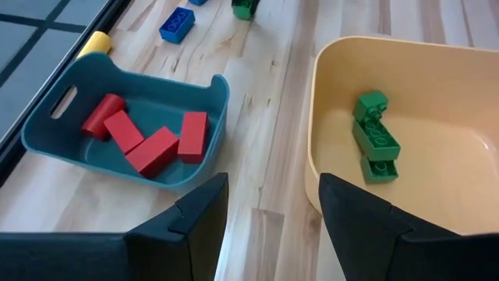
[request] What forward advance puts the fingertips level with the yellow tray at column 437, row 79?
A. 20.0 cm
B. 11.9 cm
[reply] A. 20.0 cm
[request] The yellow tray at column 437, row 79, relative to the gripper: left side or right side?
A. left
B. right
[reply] B. right
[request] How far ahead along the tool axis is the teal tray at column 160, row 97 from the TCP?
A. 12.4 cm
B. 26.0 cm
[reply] B. 26.0 cm
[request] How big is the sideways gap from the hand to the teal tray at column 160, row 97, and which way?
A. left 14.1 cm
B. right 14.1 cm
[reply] A. left 14.1 cm
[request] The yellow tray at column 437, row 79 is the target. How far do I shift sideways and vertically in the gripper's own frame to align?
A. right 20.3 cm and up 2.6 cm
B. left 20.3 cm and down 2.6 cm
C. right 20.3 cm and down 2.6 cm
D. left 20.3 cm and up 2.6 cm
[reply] A. right 20.3 cm and up 2.6 cm
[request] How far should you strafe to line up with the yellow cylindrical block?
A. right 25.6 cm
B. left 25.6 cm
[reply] B. left 25.6 cm
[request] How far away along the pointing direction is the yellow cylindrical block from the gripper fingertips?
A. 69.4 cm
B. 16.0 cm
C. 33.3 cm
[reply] C. 33.3 cm
